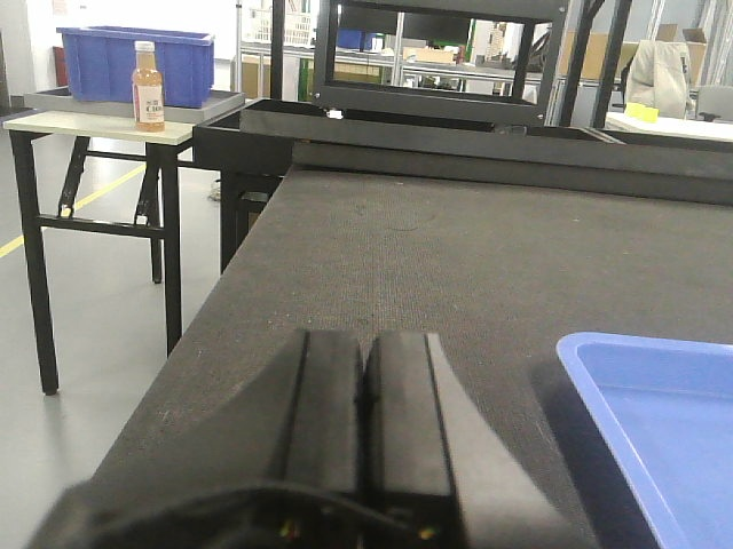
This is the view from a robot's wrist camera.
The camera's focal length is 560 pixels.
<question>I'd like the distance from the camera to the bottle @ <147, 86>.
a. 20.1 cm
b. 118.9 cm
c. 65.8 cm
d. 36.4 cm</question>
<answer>b</answer>
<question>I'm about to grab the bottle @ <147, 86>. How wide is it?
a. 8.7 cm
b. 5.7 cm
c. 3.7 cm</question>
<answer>b</answer>
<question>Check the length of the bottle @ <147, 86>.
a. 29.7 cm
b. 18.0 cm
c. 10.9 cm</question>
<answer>b</answer>
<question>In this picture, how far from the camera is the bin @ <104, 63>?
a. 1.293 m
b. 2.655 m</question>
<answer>a</answer>
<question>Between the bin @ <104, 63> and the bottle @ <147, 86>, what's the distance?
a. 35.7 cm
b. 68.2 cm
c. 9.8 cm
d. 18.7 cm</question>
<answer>d</answer>
